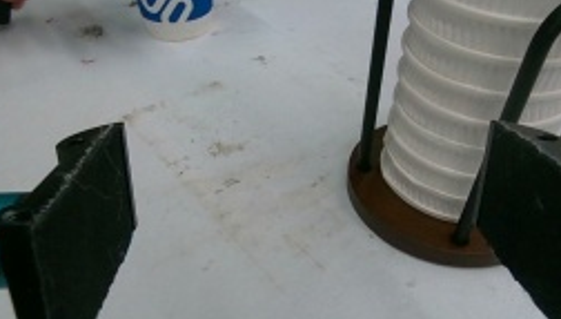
In the actual world, pixel (152, 170) is how far from pixel (408, 85)? Answer in millimetres.
The 3D distance between pixel (152, 170) and pixel (408, 85) comes to 150 millimetres.
From pixel (441, 192), how far is pixel (136, 27)? Answer in millimetres.
Pixel (441, 192) and pixel (136, 27) sit about 315 millimetres from each other.
How distant is pixel (119, 306) from pixel (430, 128)? Answer in millimetres.
The distance separating pixel (430, 128) and pixel (119, 306) is roughly 157 millimetres.
